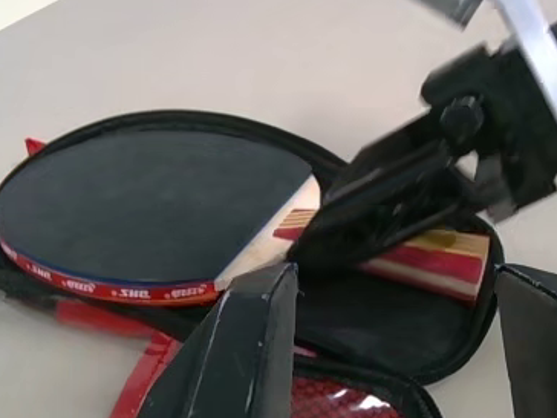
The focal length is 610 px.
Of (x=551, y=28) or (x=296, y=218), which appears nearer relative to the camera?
(x=551, y=28)

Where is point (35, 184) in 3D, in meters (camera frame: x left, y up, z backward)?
(0.125, 0.012, -0.328)

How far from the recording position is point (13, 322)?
0.279 metres

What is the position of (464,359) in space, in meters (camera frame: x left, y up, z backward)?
(-0.074, -0.060, -0.230)

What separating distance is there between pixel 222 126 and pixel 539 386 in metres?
0.303

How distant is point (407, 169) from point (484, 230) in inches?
3.10

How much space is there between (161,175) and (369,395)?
0.169 m

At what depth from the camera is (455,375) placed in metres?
0.230

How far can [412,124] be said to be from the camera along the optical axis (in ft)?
0.781

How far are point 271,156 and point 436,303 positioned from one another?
0.128 metres

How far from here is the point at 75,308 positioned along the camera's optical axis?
27.9 cm

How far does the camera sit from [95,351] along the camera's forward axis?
26.1cm

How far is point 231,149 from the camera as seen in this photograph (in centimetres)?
34.4

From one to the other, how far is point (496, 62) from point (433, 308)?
10.6cm

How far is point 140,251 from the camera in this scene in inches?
10.78

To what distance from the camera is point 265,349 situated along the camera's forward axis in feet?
0.231

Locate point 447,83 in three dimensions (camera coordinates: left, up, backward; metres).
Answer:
(-0.060, 0.044, -0.208)

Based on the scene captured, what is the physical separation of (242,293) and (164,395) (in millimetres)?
18

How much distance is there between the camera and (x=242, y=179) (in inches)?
12.51
